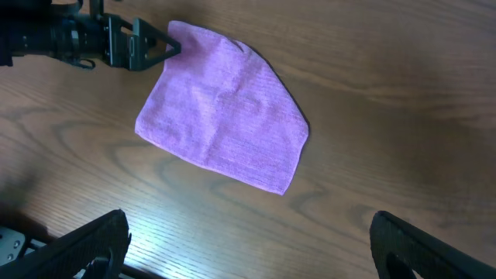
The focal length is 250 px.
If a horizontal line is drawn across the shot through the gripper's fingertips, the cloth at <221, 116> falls above it.
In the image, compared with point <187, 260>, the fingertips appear higher.
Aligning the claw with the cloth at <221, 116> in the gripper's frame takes 4 centimetres left and 8 centimetres down.
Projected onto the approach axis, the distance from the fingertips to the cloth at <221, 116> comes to 34 centimetres.
